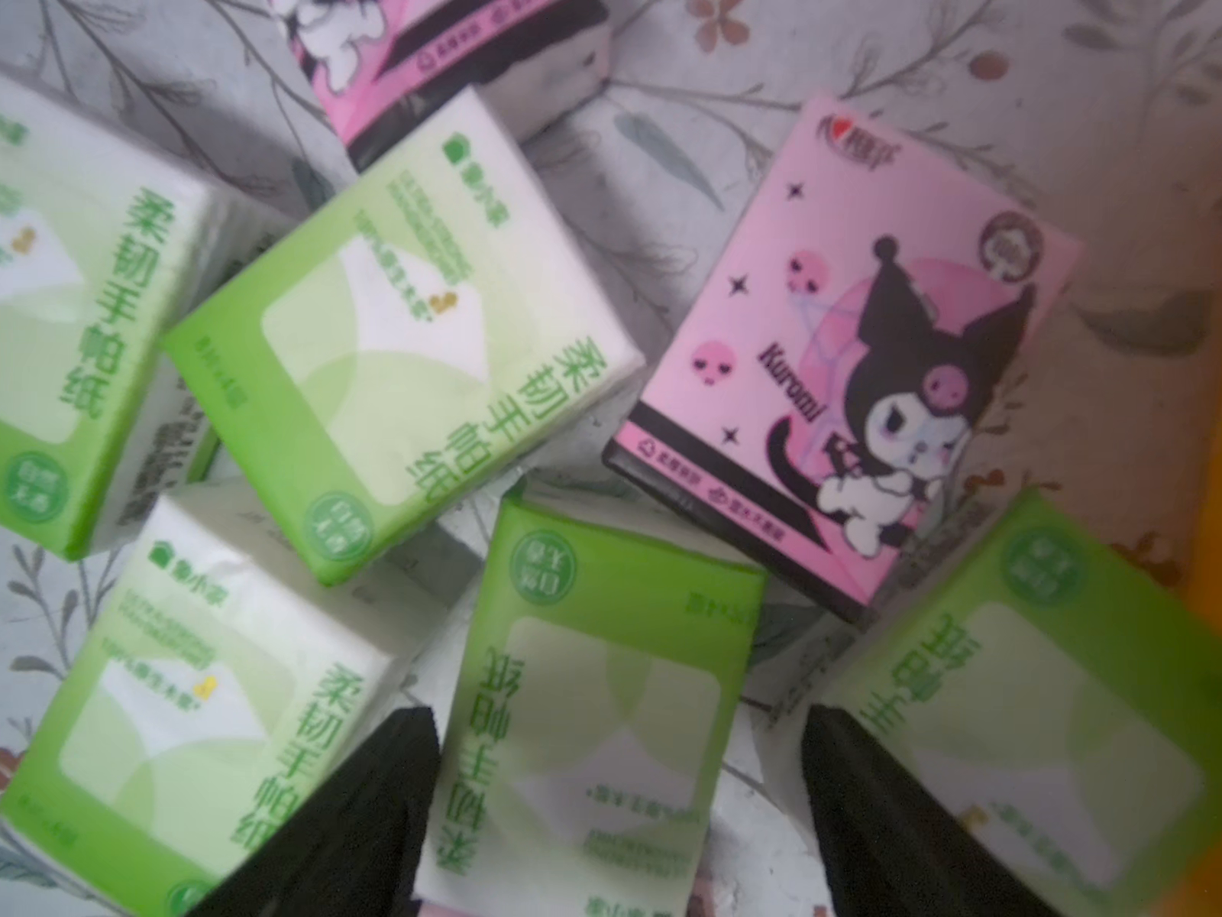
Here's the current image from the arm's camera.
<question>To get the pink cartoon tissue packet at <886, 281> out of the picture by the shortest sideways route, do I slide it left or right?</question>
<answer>right</answer>
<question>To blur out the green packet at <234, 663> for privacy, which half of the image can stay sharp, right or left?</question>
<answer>right</answer>
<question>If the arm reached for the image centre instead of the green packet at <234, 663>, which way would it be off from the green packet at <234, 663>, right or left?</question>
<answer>right</answer>
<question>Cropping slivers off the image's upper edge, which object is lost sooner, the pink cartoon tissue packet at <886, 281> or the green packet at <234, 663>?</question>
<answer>the pink cartoon tissue packet</answer>
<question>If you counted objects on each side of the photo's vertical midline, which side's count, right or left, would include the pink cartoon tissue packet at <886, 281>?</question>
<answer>right</answer>
